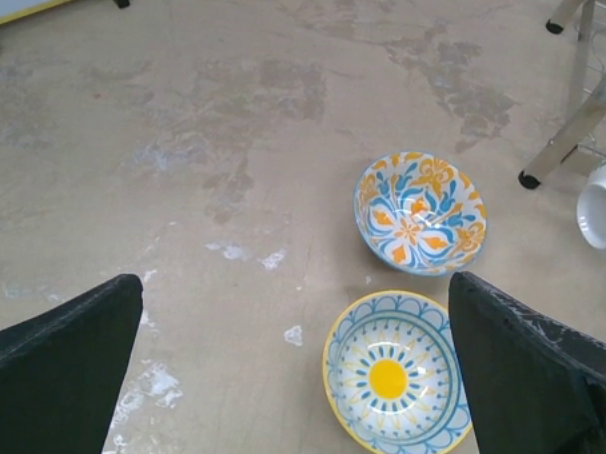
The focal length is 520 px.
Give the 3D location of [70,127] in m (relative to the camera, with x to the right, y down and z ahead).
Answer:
(-0.225, -0.096, 0.503)

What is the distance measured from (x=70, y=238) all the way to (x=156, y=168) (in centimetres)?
9.8

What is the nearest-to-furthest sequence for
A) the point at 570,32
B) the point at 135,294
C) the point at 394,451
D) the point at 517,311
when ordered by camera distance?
the point at 517,311
the point at 135,294
the point at 394,451
the point at 570,32

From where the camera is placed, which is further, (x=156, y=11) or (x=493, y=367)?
(x=156, y=11)

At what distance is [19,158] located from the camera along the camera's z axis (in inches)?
18.96

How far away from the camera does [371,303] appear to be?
1.348 feet

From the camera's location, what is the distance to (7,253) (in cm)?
44.3

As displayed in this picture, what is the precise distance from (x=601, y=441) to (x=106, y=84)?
55.0 cm

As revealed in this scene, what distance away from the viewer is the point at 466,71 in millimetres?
605

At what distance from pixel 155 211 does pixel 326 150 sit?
178 mm

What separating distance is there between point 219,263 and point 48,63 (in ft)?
0.930

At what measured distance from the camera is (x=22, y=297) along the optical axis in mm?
430

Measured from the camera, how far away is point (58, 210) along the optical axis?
0.465m

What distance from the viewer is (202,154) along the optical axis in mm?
509

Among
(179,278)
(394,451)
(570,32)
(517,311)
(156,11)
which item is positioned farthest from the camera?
(570,32)

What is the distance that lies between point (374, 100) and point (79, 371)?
49.7 centimetres

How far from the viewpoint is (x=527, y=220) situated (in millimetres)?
523

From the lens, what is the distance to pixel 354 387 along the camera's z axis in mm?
419

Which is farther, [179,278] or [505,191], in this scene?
[505,191]

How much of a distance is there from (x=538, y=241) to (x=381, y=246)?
17.0 cm

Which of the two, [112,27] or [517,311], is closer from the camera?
[517,311]

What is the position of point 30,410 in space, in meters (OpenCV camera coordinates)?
(-0.050, 0.034, 0.099)

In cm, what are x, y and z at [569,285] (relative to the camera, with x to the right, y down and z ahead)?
(25.9, 5.6, 49.7)
